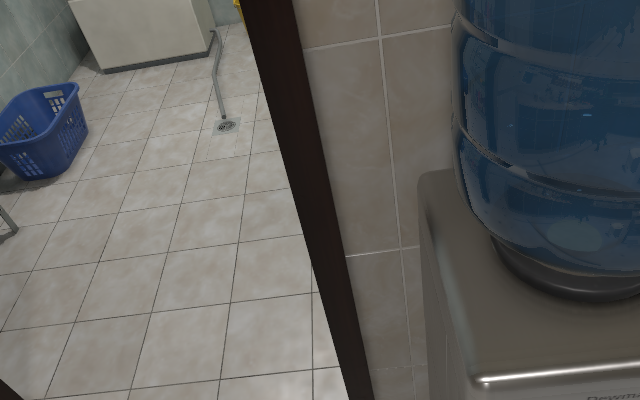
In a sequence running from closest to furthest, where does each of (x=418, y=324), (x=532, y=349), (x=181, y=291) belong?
(x=532, y=349) → (x=418, y=324) → (x=181, y=291)

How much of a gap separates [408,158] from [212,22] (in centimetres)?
323.3

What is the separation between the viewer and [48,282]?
2104mm

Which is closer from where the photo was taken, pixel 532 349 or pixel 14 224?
pixel 532 349

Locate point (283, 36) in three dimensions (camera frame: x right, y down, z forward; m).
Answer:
(-0.045, -0.203, 0.640)

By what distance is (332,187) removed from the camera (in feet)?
2.691

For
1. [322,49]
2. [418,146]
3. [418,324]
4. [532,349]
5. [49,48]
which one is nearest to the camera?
[532,349]

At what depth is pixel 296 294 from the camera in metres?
1.840

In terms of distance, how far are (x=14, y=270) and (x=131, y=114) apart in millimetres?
1193

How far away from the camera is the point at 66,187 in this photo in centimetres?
259.7

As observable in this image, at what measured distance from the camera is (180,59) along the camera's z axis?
3472mm

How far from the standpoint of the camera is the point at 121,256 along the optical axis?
2146 mm

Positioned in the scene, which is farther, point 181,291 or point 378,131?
point 181,291

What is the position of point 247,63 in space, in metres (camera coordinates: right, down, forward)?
(-0.464, -0.874, 3.294)

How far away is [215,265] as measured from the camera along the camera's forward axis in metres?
2.014

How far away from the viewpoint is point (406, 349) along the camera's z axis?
113.6 cm

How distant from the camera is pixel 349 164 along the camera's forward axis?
2.593ft

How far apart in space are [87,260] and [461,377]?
1987 mm

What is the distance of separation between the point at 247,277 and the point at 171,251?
0.390 m

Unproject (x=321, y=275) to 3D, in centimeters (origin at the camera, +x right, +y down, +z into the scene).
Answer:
(0.3, 13.9, 94.4)

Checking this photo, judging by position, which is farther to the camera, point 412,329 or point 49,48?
point 49,48

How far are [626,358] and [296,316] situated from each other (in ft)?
4.497

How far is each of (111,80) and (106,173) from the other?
3.634 feet
